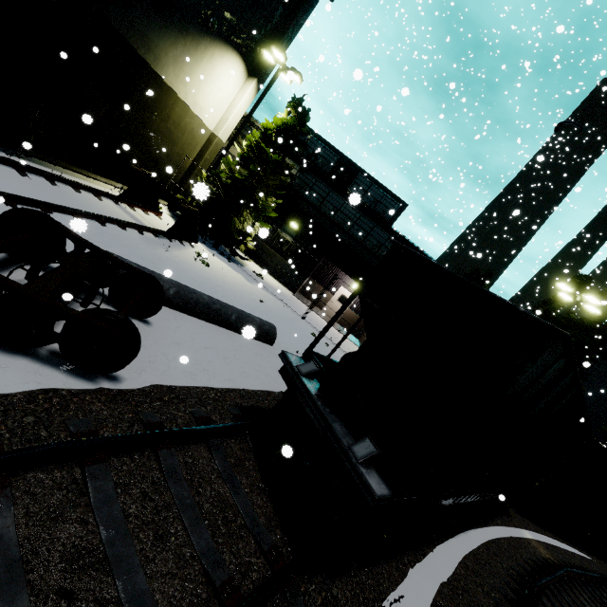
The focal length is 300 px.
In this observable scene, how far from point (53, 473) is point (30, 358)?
1818 mm

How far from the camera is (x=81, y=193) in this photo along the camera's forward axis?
10.0 m

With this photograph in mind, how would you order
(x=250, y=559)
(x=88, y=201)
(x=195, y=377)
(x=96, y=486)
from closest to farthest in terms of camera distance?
(x=96, y=486), (x=250, y=559), (x=195, y=377), (x=88, y=201)

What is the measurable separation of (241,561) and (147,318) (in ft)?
15.5

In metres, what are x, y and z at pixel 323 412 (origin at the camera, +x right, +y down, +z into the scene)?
(0.31, 1.67, 4.67)

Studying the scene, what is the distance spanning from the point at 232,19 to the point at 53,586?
19.1m

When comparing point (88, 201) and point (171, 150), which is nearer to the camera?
point (88, 201)

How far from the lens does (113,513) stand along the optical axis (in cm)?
308

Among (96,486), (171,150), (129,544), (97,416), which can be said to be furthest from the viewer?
(171,150)

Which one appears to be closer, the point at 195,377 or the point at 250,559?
the point at 250,559

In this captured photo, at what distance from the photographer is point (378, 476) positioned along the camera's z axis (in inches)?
162

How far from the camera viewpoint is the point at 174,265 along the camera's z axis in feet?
35.0

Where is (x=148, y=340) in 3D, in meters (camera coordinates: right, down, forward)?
(-3.10, 0.75, 6.06)

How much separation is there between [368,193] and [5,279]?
23.2m

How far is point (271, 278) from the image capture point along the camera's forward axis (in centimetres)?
2134

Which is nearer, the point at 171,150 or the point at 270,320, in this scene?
the point at 270,320

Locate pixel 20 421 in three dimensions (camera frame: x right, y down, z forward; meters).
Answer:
(-3.04, 1.27, 3.26)

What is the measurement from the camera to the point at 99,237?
838 centimetres

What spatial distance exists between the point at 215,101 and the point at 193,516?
62.1 ft

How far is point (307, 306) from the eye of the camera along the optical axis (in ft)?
70.2

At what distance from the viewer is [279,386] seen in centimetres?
820

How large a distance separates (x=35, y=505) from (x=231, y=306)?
6.80 m

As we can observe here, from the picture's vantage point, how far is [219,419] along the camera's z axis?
531 centimetres
